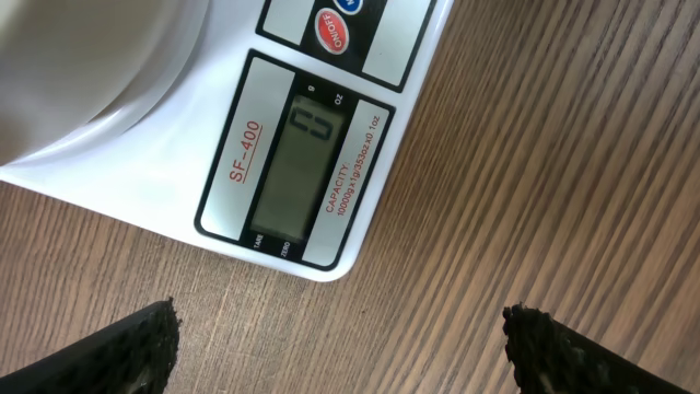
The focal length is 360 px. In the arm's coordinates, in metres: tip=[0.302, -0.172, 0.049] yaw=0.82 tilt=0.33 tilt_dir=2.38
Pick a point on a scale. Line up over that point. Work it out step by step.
Scale: at (246, 171)
Going straight down, the gripper lands at: (348, 269)
Gap right in the image ≈ -0.037 m
Gap up in the image ≈ 0.038 m
Image right, in the arm's axes = (cos(yaw), sin(yaw)) = (cos(0.82), sin(0.82)) = (0.682, 0.731)
Image up, in the arm's axes = (-sin(yaw), cos(yaw)) = (-0.731, 0.682)
Move = gap right · image right + gap up · image up = -0.037 · (0.682, 0.731) + 0.038 · (-0.731, 0.682) = (-0.053, -0.001) m
Target = tip + move = (0.302, -0.172) + (-0.053, -0.001) = (0.249, -0.173) m
Distance to move = √((-0.053)² + (-0.001)²) = 0.053 m
Already lined up (within 0.02 m)? 0.053 ≥ 0.02, so no
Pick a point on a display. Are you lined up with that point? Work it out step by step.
Display: at (295, 182)
Going straight down, the gripper lands at: (348, 269)
Gap right in the image ≈ -0.020 m
Gap up in the image ≈ 0.035 m
Image right, in the arm's axes = (cos(yaw), sin(yaw)) = (cos(0.82), sin(0.82)) = (0.682, 0.731)
Image up, in the arm's axes = (-sin(yaw), cos(yaw)) = (-0.731, 0.682)
Move = gap right · image right + gap up · image up = -0.020 · (0.682, 0.731) + 0.035 · (-0.731, 0.682) = (-0.039, 0.009) m
Target = tip + move = (0.302, -0.172) + (-0.039, 0.009) = (0.263, -0.163) m
Distance to move = √((-0.039)² + 0.009²) = 0.040 m
Lined up (within 0.02 m)? 0.040 ≥ 0.02, so no
